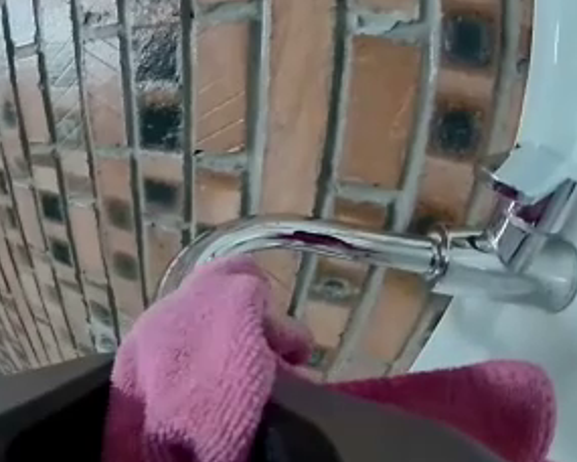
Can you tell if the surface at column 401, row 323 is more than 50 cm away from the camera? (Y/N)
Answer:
N
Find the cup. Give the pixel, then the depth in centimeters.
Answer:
I'd need a view that shows the cup, and this one doesn't.
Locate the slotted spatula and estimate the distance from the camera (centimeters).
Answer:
I don't see any slotted spatula in this image.
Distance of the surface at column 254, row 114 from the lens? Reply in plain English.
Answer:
The depth is 23.6 cm.
